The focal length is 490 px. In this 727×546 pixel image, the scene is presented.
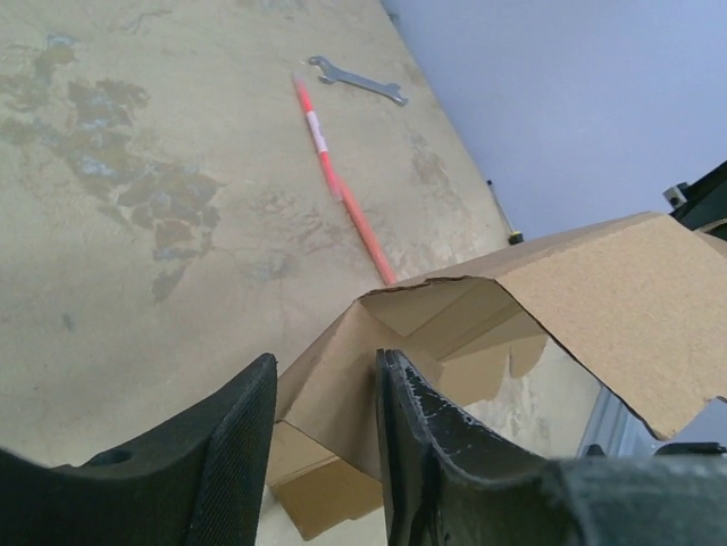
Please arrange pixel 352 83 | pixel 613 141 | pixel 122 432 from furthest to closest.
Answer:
pixel 613 141 → pixel 352 83 → pixel 122 432

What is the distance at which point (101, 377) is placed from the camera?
0.266m

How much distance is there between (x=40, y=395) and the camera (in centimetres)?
24.2

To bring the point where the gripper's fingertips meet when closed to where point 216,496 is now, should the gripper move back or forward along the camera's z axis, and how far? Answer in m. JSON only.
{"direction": "back", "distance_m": 0.071}

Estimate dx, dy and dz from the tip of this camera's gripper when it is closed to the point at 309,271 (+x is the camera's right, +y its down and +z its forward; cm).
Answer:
(-3.6, -2.7, 26.5)

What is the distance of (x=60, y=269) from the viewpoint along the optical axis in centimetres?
27.4

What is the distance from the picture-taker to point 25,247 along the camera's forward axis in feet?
0.872

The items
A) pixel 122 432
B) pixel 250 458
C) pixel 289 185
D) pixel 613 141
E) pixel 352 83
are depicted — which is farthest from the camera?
pixel 613 141

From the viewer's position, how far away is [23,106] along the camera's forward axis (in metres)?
0.297

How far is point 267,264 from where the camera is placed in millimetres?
383

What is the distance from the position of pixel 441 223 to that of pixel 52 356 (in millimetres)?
451

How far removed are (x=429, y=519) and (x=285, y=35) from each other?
22.27 inches

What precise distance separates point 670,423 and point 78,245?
0.303 metres

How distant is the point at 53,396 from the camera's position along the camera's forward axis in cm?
24.6

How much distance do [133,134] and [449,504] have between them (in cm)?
36.1

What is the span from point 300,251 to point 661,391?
1.104 ft

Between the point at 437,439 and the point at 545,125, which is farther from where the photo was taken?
the point at 545,125

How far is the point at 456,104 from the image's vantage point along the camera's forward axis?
0.810 m

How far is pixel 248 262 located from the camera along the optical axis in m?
0.371

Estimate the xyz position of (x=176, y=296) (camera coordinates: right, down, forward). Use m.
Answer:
(-0.122, 0.015, 0.317)

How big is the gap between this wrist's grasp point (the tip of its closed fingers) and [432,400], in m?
0.053

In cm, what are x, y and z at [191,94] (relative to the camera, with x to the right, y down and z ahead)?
(-14.2, -14.7, 40.1)

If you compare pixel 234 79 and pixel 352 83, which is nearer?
pixel 234 79

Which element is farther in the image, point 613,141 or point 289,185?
point 613,141

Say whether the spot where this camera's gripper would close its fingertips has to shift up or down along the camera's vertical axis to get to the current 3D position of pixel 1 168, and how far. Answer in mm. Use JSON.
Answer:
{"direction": "up", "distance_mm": 85}

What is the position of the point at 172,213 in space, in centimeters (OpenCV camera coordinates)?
(-13.4, -4.2, 34.1)

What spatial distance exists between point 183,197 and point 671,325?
0.320 meters
